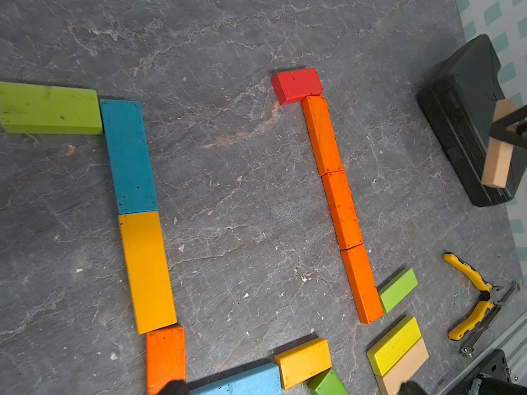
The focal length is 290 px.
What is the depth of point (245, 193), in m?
0.299
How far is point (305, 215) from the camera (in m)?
0.335
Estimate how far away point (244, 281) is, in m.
0.286
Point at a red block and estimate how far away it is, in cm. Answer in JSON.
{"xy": [294, 83], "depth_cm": 33.4}
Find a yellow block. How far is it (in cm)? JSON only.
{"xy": [141, 234], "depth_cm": 23.2}
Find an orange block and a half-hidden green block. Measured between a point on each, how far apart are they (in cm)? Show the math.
Orange block: pixel (357, 262), depth ≈ 34.8 cm
Half-hidden green block: pixel (37, 108), depth ≈ 20.7 cm
Difference in the image plane ≈ 29.1 cm
Depth difference = 34.8 - 20.7 = 14.1 cm
Straight-line distance = √(difference in the image plane² + depth difference²) = √(29.1² + 14.1²) = 32.3 cm
